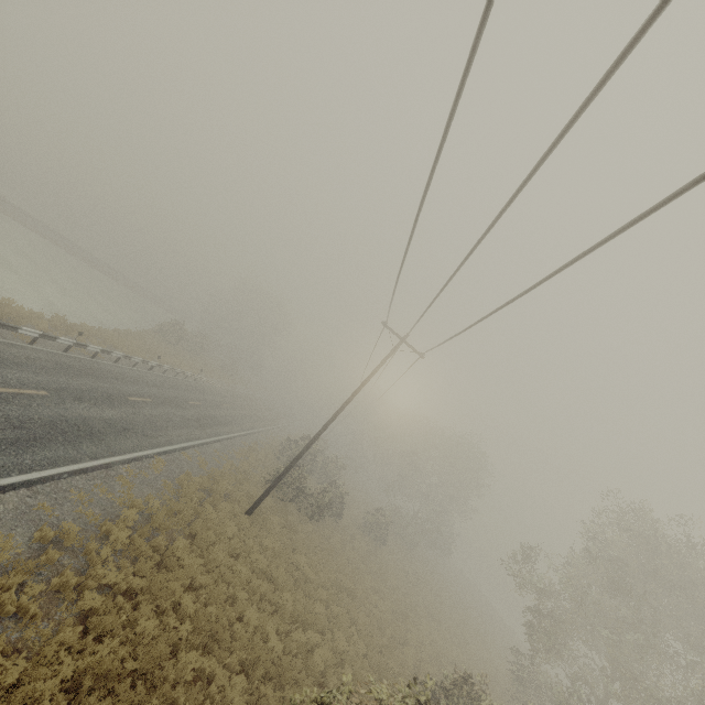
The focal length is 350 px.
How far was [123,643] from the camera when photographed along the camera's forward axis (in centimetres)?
785

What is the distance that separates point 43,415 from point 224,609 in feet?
28.9

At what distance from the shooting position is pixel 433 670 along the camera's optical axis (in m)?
17.3

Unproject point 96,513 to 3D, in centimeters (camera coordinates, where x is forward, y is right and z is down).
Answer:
(1034, -752, 474)

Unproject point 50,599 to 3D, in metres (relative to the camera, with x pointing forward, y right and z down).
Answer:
(7.38, -6.33, 5.18)

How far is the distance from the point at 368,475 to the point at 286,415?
1776cm

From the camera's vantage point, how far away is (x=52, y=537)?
8.36 m

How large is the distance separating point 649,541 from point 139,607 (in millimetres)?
22413

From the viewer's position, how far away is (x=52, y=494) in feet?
32.1

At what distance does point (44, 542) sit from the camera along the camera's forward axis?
8320mm

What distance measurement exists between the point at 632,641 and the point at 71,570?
21946 millimetres

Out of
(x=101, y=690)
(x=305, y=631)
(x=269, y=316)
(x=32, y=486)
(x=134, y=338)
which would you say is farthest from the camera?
(x=269, y=316)

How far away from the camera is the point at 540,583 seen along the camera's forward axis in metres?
20.9

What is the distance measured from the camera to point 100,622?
25.0 ft

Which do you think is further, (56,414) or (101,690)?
(56,414)

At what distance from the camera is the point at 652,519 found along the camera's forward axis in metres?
19.2

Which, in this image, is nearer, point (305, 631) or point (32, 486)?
point (32, 486)

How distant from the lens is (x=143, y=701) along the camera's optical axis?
6762mm

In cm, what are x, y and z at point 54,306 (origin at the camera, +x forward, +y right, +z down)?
(2478, -2095, -321)

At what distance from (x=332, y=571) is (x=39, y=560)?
562 inches

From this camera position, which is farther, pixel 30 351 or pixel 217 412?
pixel 217 412

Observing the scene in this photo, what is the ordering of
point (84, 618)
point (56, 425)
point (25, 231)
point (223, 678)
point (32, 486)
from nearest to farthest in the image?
point (84, 618)
point (223, 678)
point (32, 486)
point (56, 425)
point (25, 231)
